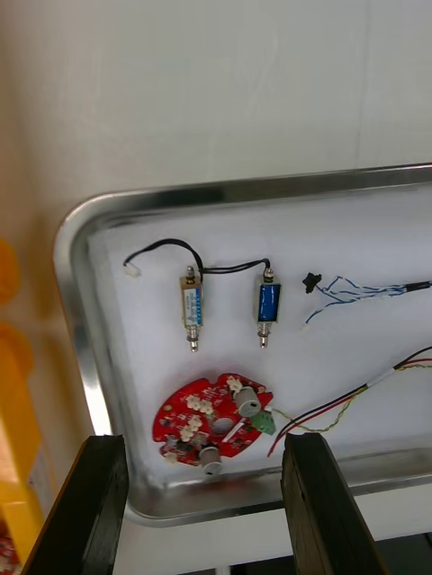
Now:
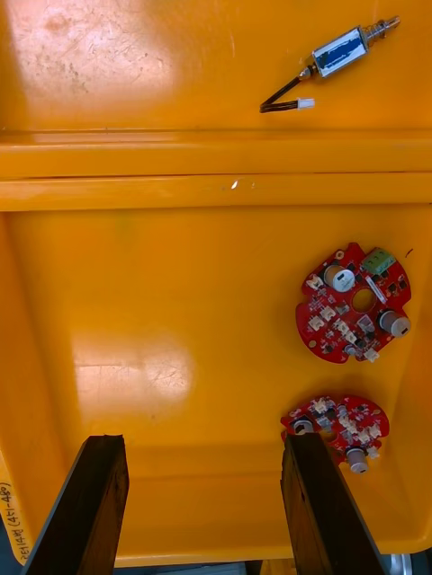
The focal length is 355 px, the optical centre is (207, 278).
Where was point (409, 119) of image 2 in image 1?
out of view
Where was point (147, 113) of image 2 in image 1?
out of view
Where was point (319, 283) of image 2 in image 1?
out of view
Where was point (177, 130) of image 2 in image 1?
out of view
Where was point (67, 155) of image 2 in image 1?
out of view
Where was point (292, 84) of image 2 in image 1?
out of view
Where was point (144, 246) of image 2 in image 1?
out of view
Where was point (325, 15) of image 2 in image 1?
out of view
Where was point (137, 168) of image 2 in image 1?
out of view
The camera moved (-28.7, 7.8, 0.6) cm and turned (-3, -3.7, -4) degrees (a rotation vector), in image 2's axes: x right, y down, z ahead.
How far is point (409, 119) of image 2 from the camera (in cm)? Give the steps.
Match in image 1: out of view, so can't triangulate
Depth by eye ≈ 22.2 cm
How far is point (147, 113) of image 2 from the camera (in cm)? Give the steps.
Match in image 1: out of view, so can't triangulate
Depth by eye ≈ 21.6 cm
